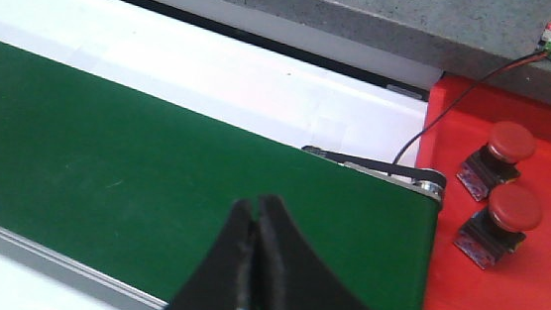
<question>Compute the norm of the vector from the red tray near (518, 300) to the red button near (514, 206).
1: 370mm
2: 750mm
3: 90mm
4: 183mm</question>
<answer>3</answer>
<question>How wide does the hand have to open to take the red button near (514, 206)?
1: 99mm
2: 36mm
3: 60mm
4: 22mm</question>
<answer>2</answer>
<question>how far away is the red tray near (518, 300) from the camera in this shot
1: 250mm
2: 394mm
3: 158mm
4: 623mm</question>
<answer>2</answer>
